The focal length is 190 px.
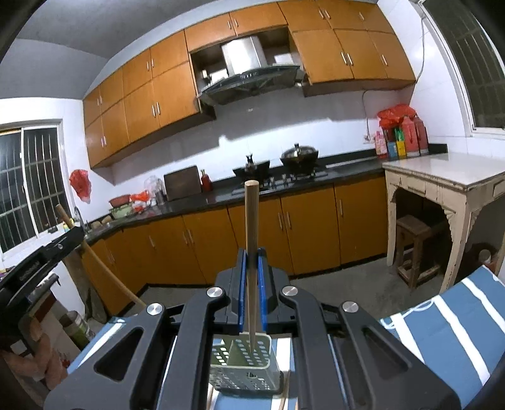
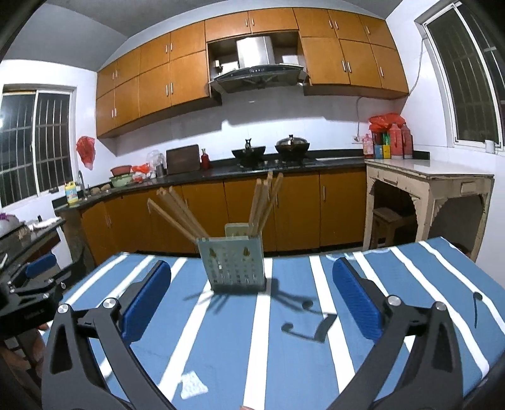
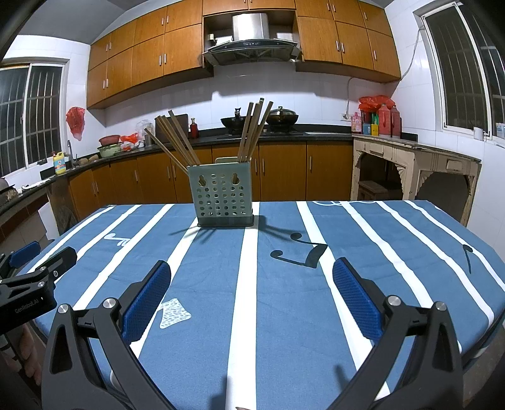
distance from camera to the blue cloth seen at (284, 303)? The distance from the camera to the blue cloth seen at (284, 303) is 0.23 meters.
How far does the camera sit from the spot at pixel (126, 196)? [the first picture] In camera coordinates, the spot at pixel (126, 196) has a depth of 1.95 meters.
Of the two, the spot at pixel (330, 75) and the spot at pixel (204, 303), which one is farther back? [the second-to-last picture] Of the two, the spot at pixel (330, 75) and the spot at pixel (204, 303), the farther is the spot at pixel (330, 75).
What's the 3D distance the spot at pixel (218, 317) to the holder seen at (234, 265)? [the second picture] Straight-line distance, the spot at pixel (218, 317) to the holder seen at (234, 265): 0.12 meters.
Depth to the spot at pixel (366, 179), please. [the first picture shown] The image puts the spot at pixel (366, 179) at a depth of 1.18 meters.
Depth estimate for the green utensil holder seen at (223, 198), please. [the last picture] Judging by eye, the green utensil holder seen at (223, 198) is 0.41 meters from the camera.
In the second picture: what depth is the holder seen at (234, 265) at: In camera coordinates, the holder seen at (234, 265) has a depth of 0.39 meters.
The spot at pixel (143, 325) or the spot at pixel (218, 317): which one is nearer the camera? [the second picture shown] Of the spot at pixel (143, 325) and the spot at pixel (218, 317), the lower depth value goes to the spot at pixel (143, 325).
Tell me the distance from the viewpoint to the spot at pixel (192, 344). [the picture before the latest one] The camera sees the spot at pixel (192, 344) at a depth of 0.27 meters.
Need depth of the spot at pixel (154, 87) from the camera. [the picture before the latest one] The spot at pixel (154, 87) appears at a camera distance of 1.57 meters.
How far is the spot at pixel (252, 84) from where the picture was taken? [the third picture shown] The distance between the lens and the spot at pixel (252, 84) is 1.79 meters.
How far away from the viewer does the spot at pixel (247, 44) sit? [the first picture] The camera is separated from the spot at pixel (247, 44) by 1.26 meters.
